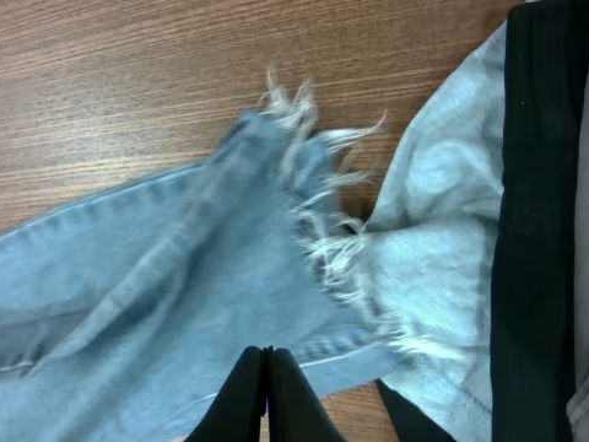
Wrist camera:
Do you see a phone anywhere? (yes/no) no
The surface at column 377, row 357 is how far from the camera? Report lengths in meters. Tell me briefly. Maybe 0.191 m.
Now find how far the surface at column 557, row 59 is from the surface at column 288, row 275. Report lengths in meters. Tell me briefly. roughly 0.141 m
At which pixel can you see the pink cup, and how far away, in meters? This photo doesn't show any pink cup.
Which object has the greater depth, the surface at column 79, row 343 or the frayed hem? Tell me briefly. I'd go with the surface at column 79, row 343.
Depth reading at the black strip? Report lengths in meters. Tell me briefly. Looks like 0.156 m.
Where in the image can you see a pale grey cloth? column 442, row 184
